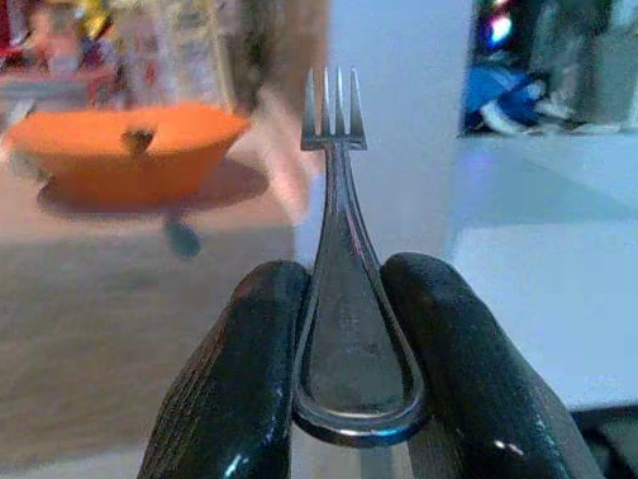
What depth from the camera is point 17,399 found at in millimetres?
386

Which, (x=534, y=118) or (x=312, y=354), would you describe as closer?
(x=312, y=354)

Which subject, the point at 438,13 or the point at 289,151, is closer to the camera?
the point at 438,13

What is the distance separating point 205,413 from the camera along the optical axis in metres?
0.060

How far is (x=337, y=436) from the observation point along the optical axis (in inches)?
2.74

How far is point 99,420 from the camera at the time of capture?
40.9 centimetres

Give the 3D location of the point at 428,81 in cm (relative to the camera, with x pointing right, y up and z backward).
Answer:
(6.8, 9.8, -32.1)

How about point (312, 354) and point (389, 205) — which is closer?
point (312, 354)

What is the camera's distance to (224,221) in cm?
35.5

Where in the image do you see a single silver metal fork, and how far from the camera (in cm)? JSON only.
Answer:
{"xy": [336, 246], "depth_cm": 10.4}

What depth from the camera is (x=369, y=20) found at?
0.987ft

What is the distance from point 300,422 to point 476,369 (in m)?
0.025

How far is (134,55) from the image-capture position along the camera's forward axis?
2.095 ft

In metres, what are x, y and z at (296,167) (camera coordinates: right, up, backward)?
(-0.018, 0.058, -0.415)

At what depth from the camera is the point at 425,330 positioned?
76 mm

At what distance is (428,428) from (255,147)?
48.7cm

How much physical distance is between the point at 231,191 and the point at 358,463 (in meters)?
0.270

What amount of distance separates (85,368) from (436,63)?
1.077 feet
